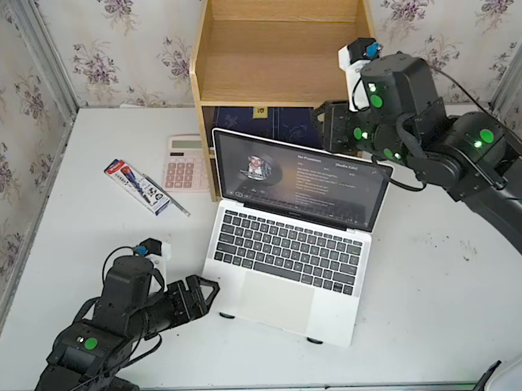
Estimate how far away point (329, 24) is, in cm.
94.4
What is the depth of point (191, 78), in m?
0.744
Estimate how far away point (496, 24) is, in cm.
109.3
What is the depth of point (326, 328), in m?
0.831
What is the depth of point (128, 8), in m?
1.056
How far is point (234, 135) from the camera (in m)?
0.741
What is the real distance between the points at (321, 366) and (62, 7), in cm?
96.2
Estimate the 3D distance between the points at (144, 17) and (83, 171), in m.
0.404
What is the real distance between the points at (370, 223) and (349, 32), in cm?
39.6
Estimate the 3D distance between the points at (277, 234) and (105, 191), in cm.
45.4
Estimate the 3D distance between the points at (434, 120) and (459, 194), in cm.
8.2
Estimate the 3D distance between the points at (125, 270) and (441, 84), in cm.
97.2
